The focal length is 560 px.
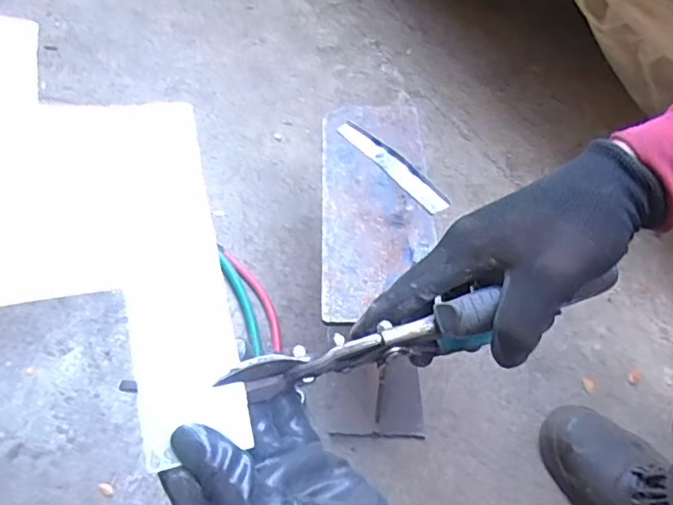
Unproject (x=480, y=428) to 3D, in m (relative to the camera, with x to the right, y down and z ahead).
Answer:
(0.190, 0.232, 0.733)

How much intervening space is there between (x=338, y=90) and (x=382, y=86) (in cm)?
9.1

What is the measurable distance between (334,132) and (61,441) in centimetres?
51.3

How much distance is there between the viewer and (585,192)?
300 mm

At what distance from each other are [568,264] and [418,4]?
1.204 meters

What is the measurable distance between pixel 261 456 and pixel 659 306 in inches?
29.26

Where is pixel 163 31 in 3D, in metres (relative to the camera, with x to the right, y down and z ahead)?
(-0.376, -0.485, 1.267)

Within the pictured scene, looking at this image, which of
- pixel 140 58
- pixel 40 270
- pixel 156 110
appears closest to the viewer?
pixel 40 270

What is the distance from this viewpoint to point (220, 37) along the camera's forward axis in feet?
4.104

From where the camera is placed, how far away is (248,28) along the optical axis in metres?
1.264

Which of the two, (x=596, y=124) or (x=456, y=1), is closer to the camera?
(x=596, y=124)

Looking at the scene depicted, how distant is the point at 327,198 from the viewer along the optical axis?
0.638m

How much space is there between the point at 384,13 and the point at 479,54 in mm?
246

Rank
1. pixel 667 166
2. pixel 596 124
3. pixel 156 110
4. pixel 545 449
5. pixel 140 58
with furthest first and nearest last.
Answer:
1. pixel 140 58
2. pixel 596 124
3. pixel 545 449
4. pixel 156 110
5. pixel 667 166

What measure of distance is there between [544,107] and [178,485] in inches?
40.68

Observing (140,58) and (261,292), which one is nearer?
(261,292)

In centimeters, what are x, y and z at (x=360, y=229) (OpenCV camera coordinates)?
(2.7, -2.5, 60.8)

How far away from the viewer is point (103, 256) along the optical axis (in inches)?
13.08

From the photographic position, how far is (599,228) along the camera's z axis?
29.5 centimetres

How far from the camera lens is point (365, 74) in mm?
1171

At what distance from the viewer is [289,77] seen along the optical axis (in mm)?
1169

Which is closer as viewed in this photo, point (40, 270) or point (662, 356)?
point (40, 270)

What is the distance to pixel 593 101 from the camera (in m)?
1.093
